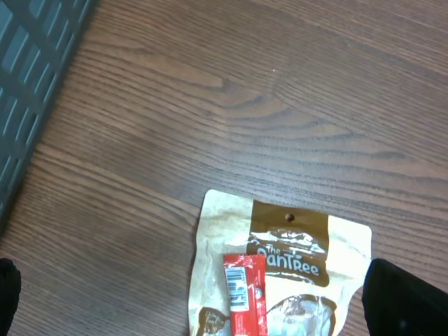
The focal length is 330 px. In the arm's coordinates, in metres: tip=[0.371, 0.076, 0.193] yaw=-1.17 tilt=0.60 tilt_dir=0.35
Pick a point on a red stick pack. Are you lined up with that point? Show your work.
Red stick pack: at (243, 266)
Going straight down, the gripper lands at: (176, 233)
Offset right in the picture ≈ 0.054 m
Offset up in the picture ≈ -0.024 m
Picture right, in the arm's axes = (cos(yaw), sin(yaw)) = (cos(-1.17), sin(-1.17)) = (0.390, -0.921)
Picture up, in the arm's axes = (-sin(yaw), cos(yaw)) = (0.921, 0.390)
Move = offset right × picture right + offset up × picture up = 0.054 × (0.390, -0.921) + (-0.024) × (0.921, 0.390) = (-0.001, -0.059) m
Goal = tip + move = (0.371, 0.076) + (-0.001, -0.059) = (0.370, 0.017) m
Distance to move = √((-0.001)² + (-0.059)²) = 0.059 m
Lined up (within 0.02 m)? 0.059 ≥ 0.02, so no
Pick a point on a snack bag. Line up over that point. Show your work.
Snack bag: at (315, 246)
Going straight down, the gripper lands at: (176, 233)
Offset right in the picture ≈ 0.119 m
Offset up in the picture ≈ -0.009 m
Picture right, in the arm's axes = (cos(yaw), sin(yaw)) = (cos(-1.17), sin(-1.17)) = (0.390, -0.921)
Picture up, in the arm's axes = (-sin(yaw), cos(yaw)) = (0.921, 0.390)
Move = offset right × picture right + offset up × picture up = 0.119 × (0.390, -0.921) + (-0.009) × (0.921, 0.390) = (0.038, -0.113) m
Goal = tip + move = (0.371, 0.076) + (0.038, -0.113) = (0.409, -0.037) m
Distance to move = √(0.038² + (-0.113)²) = 0.119 m
Already lined up (within 0.02 m)? 0.119 ≥ 0.02, so no
